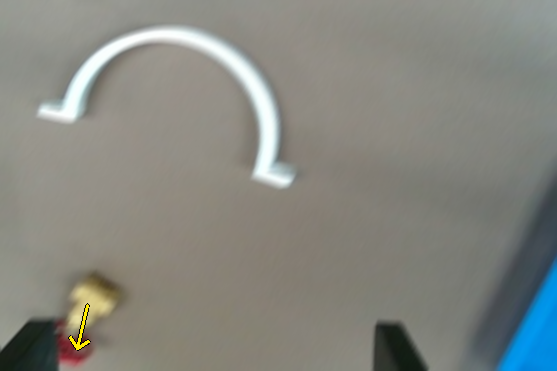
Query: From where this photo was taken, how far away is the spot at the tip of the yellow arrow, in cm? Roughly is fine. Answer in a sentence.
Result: That's 48 centimetres.
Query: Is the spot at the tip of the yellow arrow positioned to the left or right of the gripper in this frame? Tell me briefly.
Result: Confirmed: left.
